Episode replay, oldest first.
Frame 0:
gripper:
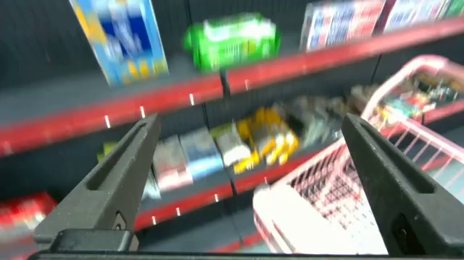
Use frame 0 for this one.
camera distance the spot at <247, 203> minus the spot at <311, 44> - 51.9 cm.
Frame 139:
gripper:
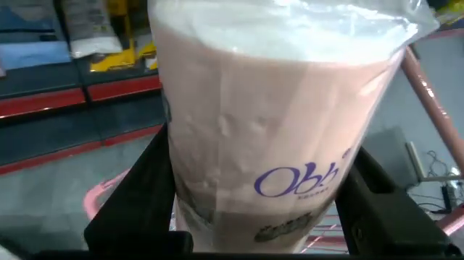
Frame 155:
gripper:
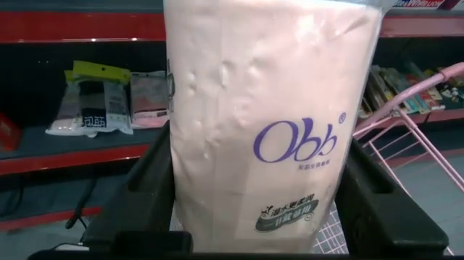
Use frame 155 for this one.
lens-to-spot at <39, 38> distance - 33.7 cm.
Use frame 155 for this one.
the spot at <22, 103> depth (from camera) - 70.3 cm.
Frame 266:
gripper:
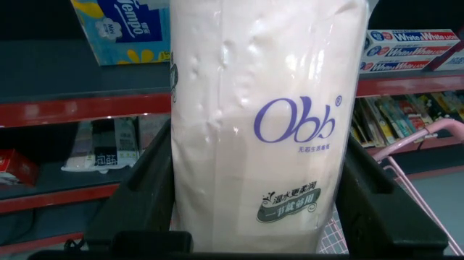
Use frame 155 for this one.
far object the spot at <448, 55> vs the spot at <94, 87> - The spot at <448, 55>.
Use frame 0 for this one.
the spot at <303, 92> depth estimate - 104.1 cm.
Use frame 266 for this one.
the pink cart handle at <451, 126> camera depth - 52.8 cm.
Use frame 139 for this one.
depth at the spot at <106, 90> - 54.4 cm.
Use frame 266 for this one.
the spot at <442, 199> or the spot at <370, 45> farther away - The spot at <442, 199>.
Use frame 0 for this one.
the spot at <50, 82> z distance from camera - 59.6 cm.
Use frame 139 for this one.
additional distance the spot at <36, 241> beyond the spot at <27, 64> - 31.4 cm.
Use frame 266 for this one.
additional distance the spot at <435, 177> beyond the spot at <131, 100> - 97.3 cm.
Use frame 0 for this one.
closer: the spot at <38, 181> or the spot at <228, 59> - The spot at <228, 59>.
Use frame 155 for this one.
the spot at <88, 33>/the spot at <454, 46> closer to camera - The spot at <88, 33>.
